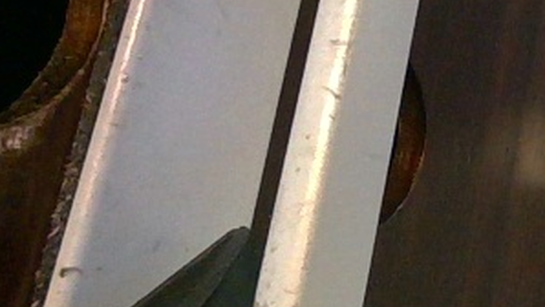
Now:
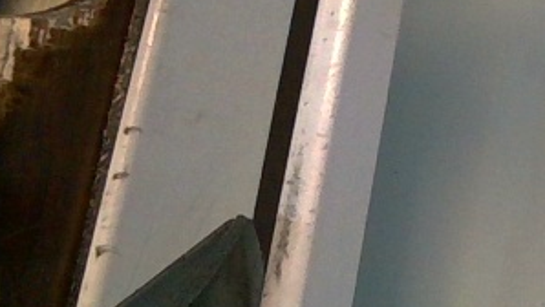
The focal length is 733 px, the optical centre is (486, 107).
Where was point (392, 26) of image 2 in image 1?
moved
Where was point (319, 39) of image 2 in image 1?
moved
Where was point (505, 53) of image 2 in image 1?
out of view
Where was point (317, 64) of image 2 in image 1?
moved
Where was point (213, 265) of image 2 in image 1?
on the gripper
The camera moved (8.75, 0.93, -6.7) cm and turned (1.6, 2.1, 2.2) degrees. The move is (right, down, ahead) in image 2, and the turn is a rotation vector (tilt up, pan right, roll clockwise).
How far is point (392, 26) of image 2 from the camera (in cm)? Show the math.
Match in image 1: it moved, so can't triangulate
Depth ~ 10.4 cm
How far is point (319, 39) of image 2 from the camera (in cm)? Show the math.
Match in image 1: it moved, so can't triangulate
Depth ~ 9.6 cm
